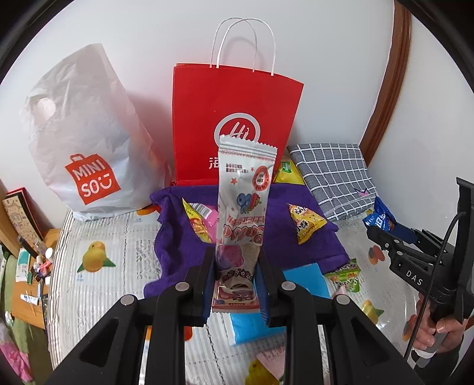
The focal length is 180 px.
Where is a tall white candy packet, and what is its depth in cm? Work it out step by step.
Position in the image: (246, 162)
Edges: (218, 212), (264, 220)
Span in the image = √((264 − 218)² + (220 − 212)²) = 47 px
Physical span ≈ 2.4 cm
Depth = focal length × physical span / span in the image = 180 × 2.4 / 47 = 9.2 cm
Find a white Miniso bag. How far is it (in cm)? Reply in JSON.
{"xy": [89, 143], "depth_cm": 18.9}
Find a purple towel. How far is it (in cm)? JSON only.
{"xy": [180, 249], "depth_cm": 29.8}
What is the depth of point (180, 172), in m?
0.340
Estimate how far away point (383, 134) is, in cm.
48.7
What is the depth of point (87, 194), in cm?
24.9
